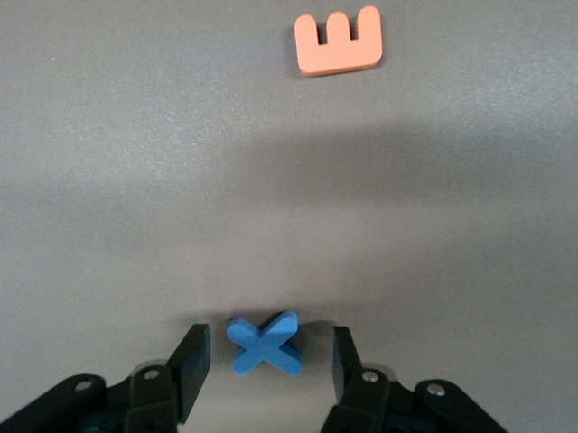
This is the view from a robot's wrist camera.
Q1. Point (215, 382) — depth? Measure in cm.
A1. Roughly 16.9 cm.

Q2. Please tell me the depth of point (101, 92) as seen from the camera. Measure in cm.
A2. Roughly 14.5 cm.

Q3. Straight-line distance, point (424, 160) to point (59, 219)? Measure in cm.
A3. Roughly 16.2 cm.

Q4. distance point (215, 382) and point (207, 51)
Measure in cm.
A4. Roughly 14.9 cm.

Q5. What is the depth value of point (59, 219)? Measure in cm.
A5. Roughly 15.6 cm.

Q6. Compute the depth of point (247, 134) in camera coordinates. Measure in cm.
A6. Roughly 14.5 cm.

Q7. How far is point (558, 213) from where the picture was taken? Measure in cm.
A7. Roughly 14.5 cm.

